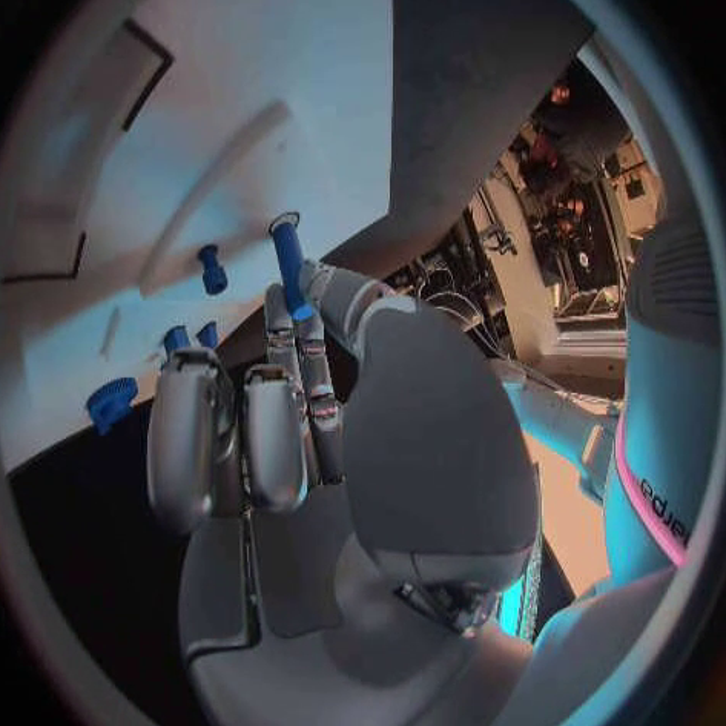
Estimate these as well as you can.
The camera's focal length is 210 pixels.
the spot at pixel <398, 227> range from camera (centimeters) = 27.0
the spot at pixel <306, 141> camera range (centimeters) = 7.6
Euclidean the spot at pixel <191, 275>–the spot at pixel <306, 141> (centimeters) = 9.1
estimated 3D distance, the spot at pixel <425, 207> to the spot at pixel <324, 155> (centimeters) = 21.1
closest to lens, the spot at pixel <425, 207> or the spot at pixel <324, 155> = spot at pixel <324, 155>
